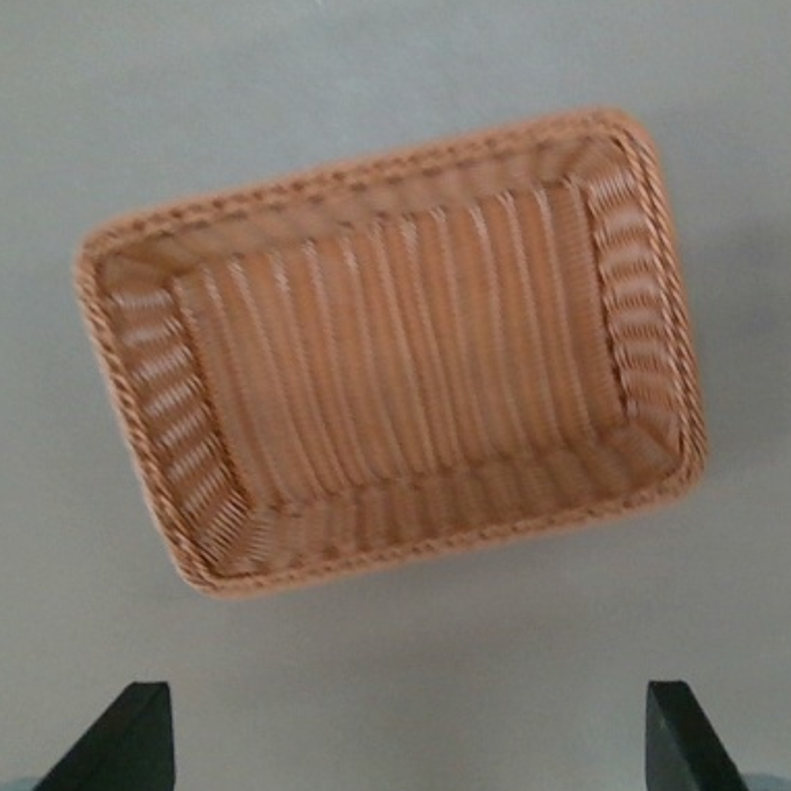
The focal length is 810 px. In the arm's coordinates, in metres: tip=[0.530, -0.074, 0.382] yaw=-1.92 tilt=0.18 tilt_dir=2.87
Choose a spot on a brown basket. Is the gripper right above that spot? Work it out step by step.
Brown basket: at (411, 355)
Spot straight below the gripper: (436, 339)
Gap right in the image ≈ -0.017 m
Gap up in the image ≈ -0.011 m
Image right, in the arm's axes = (cos(yaw), sin(yaw)) = (cos(-1.92), sin(-1.92)) = (-0.342, -0.940)
Image up, in the arm's axes = (-sin(yaw), cos(yaw)) = (0.940, -0.342)
Move = gap right × image right + gap up × image up = -0.017 × (-0.342, -0.940) + (-0.011) × (0.940, -0.342) = (-0.005, 0.020) m
New position = tip + move = (0.530, -0.074) + (-0.005, 0.020) = (0.525, -0.054) m
Length of the move = √((-0.005)² + 0.020²) = 0.021 m
Lined up (within 0.02 m)? 0.021 ≥ 0.02, so no
